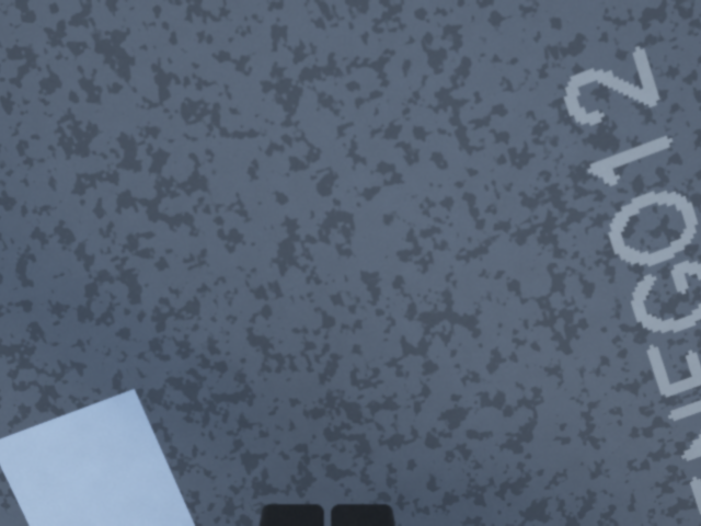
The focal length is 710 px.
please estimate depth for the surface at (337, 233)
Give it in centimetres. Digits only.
12.6
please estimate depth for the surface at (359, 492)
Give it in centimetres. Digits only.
13.3
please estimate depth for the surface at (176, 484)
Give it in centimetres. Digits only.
13.3
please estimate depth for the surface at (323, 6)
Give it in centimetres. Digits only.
12.0
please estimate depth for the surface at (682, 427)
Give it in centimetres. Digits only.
13.1
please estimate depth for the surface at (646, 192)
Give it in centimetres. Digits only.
12.5
